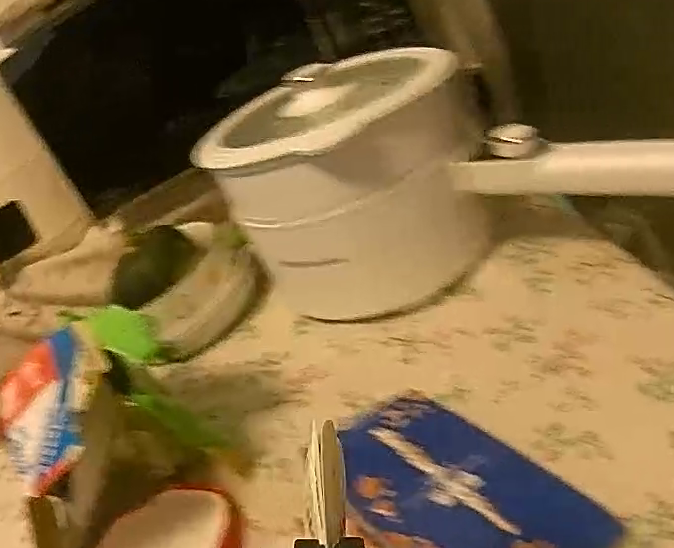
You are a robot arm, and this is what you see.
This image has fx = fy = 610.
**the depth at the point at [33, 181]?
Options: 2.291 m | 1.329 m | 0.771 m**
0.771 m

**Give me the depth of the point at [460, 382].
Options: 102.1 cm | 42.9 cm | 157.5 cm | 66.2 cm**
42.9 cm

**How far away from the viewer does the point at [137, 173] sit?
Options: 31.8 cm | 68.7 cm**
68.7 cm

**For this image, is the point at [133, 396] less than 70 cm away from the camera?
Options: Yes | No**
Yes

